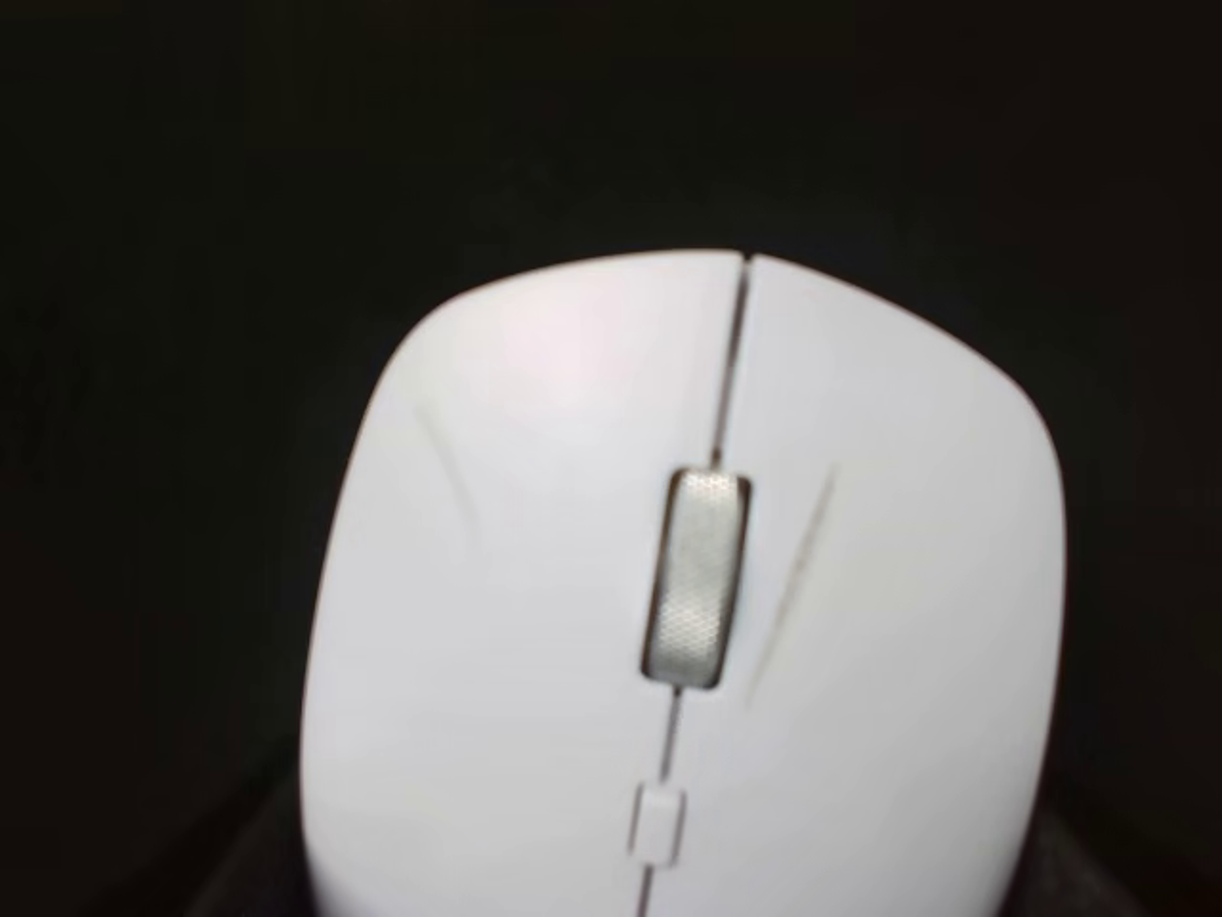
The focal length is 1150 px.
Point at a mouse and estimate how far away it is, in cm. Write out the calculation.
Location: (684, 635)
Endpoints: (321, 583), (1062, 583)
Apparent size = 1062 − 321 = 741 px
Actual size ≈ 5.5 cm
Depth = focal length × actual size ÷ apparent size = 1150 × 5.5 ÷ 741 = 8.5 cm
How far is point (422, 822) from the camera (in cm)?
8.4
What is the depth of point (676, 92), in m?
0.11
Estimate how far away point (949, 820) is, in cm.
8.2
